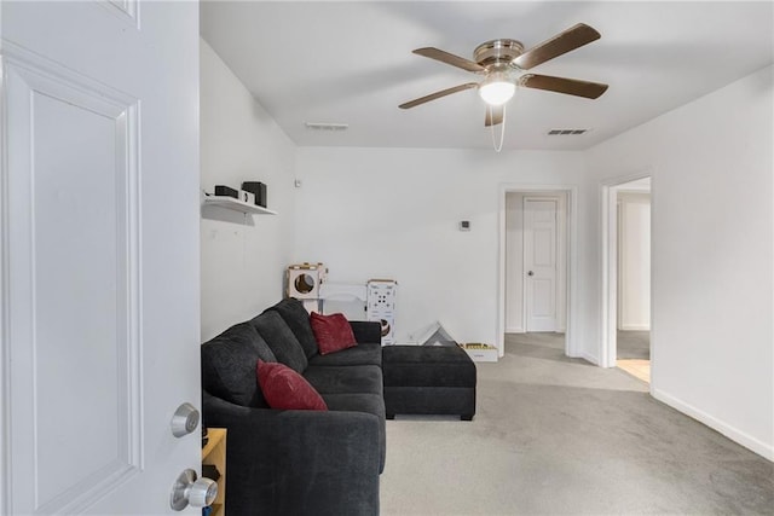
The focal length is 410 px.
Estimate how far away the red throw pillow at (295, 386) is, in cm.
188.7
